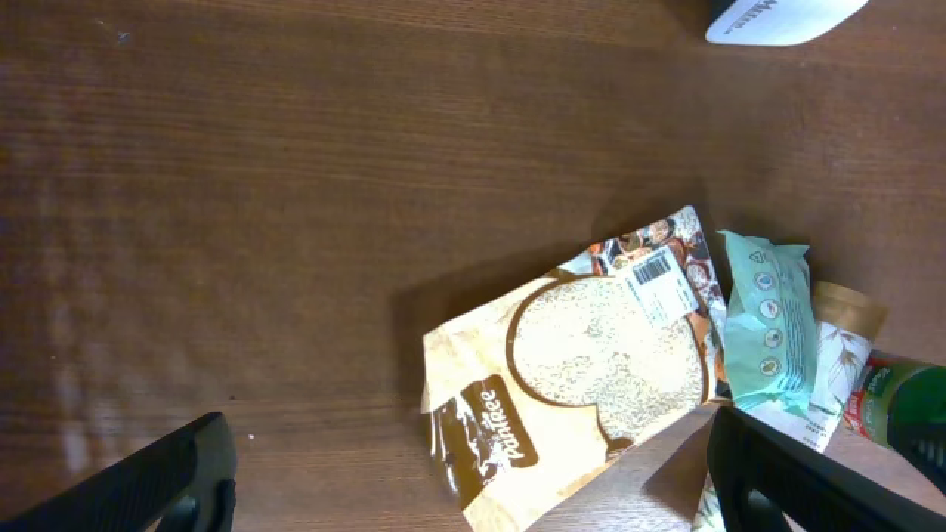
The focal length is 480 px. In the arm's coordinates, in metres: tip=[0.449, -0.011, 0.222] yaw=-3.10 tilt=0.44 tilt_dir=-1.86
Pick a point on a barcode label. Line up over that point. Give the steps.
Barcode label: pixel (655, 266)
Where the gripper would land: (420, 303)
Error right in the picture ≈ 0.160 m
Error up in the picture ≈ 0.026 m
Picture right, in the arm's axes = (cos(yaw), sin(yaw)) = (cos(-3.10), sin(-3.10)) = (-0.999, -0.042)
Picture up, in the arm's axes = (-sin(yaw), cos(yaw)) = (0.042, -0.999)
Move = error right * picture right + error up * picture up = 0.160 * (-0.999, -0.042) + 0.026 * (0.042, -0.999) = (-0.159, -0.033) m
Goal = tip + move = (0.449, -0.011) + (-0.159, -0.033) = (0.290, -0.044) m
Length of the move = sqrt((-0.159)^2 + (-0.033)^2) = 0.162 m
Lined up before the move (within 0.02 m)? 0.162 >= 0.02, so no
